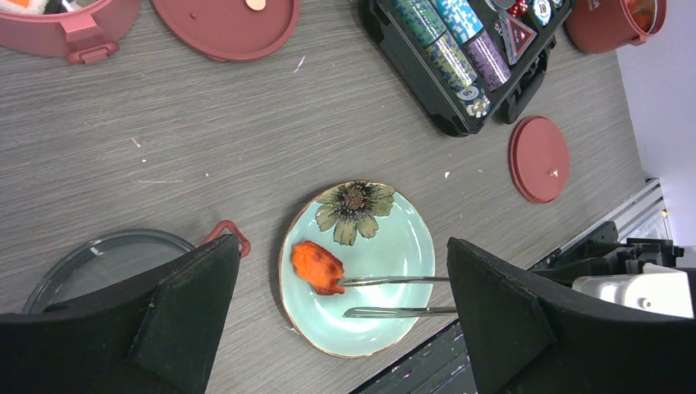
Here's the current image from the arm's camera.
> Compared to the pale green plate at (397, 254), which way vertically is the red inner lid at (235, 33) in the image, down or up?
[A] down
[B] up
[B]
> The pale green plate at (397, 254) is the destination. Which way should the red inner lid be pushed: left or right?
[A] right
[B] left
[A]
